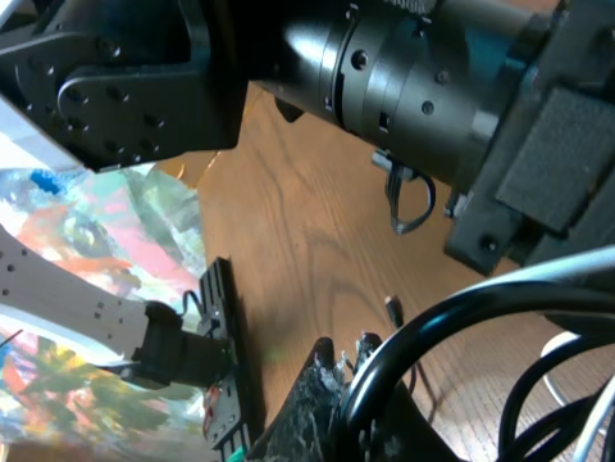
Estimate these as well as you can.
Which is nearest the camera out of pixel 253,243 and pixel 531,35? pixel 531,35
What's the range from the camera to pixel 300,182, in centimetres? 64.6
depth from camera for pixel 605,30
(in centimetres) 7.5
